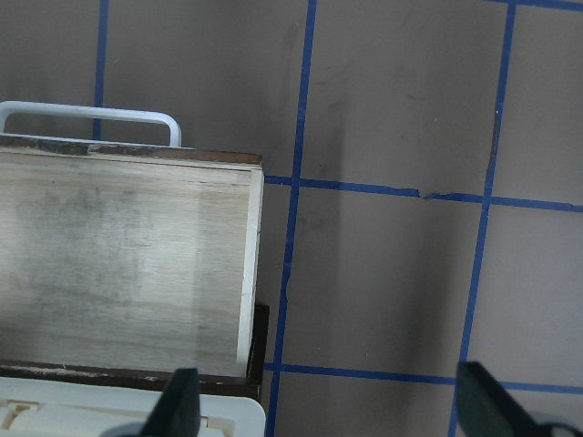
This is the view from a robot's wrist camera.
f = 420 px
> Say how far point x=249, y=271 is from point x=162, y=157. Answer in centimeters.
Roughly 12.2 centimeters.
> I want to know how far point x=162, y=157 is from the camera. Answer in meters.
The camera is 0.348 meters from point x=162, y=157.
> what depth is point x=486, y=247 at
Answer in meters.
About 0.534 meters from the camera.
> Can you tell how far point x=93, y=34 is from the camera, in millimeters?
Its depth is about 498 millimeters.
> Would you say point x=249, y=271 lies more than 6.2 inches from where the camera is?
Yes
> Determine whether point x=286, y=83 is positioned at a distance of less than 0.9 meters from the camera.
Yes
